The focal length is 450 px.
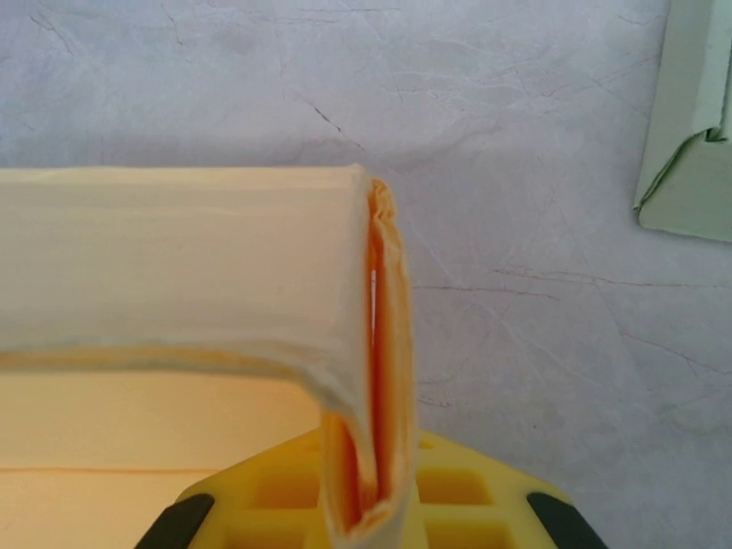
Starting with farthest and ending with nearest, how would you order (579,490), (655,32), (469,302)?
(655,32) → (469,302) → (579,490)

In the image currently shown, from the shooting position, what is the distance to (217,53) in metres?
0.206

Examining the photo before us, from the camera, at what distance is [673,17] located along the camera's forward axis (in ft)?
0.508

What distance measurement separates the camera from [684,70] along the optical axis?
4.87 inches

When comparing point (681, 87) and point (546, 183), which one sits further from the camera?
point (546, 183)

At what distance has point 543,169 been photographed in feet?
0.501

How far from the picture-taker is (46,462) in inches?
5.23

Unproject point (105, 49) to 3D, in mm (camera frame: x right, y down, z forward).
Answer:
(-128, -113, 223)

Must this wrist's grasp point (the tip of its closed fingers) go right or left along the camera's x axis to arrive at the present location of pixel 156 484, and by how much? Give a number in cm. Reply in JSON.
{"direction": "left", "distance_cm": 6.1}

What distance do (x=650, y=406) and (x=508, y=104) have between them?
0.363ft

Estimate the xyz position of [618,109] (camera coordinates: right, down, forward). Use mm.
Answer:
(90, -58, 155)

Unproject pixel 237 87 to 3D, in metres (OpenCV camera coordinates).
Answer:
(-0.054, -0.082, 0.195)

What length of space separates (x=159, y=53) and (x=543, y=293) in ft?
0.672

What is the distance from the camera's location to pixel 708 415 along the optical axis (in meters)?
0.118

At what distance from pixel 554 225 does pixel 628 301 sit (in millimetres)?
32

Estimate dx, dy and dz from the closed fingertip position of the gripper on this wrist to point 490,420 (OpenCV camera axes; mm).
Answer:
(35, 6, 35)

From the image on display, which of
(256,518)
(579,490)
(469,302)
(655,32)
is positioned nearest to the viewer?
(256,518)

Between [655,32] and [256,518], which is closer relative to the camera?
[256,518]

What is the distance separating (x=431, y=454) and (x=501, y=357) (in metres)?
0.066

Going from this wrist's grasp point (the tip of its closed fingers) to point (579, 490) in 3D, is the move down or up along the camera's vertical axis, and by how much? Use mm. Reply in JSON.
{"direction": "down", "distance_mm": 21}

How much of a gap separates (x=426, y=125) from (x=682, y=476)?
0.441ft

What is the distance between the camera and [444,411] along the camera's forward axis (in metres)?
0.131

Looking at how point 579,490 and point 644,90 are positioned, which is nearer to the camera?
point 579,490

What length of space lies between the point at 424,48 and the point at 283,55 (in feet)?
0.204

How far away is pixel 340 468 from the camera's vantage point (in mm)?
70

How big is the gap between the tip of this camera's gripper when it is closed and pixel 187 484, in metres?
0.068

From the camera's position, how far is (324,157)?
0.567 ft
